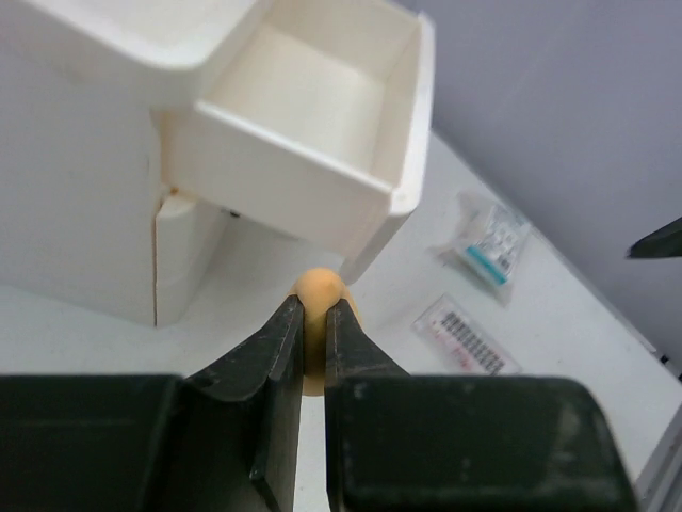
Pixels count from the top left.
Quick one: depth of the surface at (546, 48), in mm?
585 millimetres.
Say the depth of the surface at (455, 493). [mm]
29 millimetres.
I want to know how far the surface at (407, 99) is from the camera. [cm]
30 centimetres.
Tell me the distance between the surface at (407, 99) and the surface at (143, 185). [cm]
19 centimetres.
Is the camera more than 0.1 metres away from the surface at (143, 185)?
Yep.
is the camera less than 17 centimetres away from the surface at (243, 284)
Nope.
